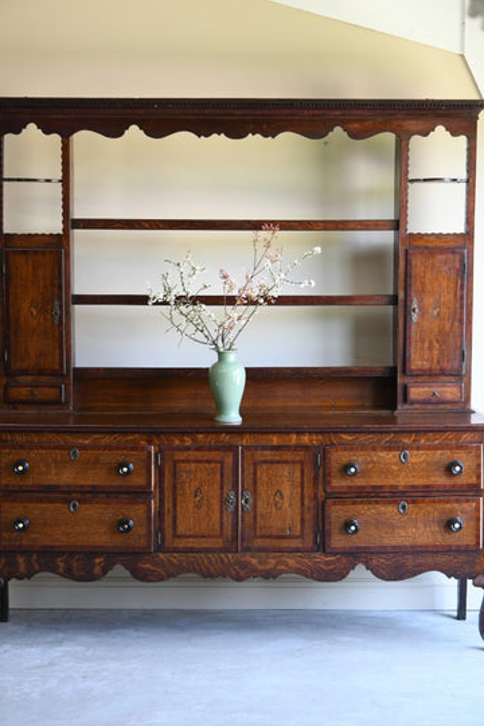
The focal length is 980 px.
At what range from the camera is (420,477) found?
392cm

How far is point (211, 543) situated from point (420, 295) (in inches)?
53.9

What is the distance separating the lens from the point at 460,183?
4381 mm

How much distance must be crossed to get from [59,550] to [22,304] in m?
1.05

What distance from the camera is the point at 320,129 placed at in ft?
13.6

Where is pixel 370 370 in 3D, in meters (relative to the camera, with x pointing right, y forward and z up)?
(0.56, 4.32, -0.03)

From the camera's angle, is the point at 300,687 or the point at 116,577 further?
the point at 116,577

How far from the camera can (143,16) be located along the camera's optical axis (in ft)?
14.4

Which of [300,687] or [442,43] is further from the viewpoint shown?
[442,43]

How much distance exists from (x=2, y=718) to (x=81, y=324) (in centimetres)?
180

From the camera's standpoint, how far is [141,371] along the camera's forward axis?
4295 mm

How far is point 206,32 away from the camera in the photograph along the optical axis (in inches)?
173

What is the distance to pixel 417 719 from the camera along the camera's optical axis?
10.9ft

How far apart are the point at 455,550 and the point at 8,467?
182 centimetres

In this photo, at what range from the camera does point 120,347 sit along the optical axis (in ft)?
14.7

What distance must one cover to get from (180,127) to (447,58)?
127 centimetres

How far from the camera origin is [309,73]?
4426 mm

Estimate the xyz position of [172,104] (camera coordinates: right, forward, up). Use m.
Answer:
(-0.29, 4.08, 1.08)

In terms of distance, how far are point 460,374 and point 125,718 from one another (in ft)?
6.49

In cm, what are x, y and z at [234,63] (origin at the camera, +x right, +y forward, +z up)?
(-3, 441, 134)
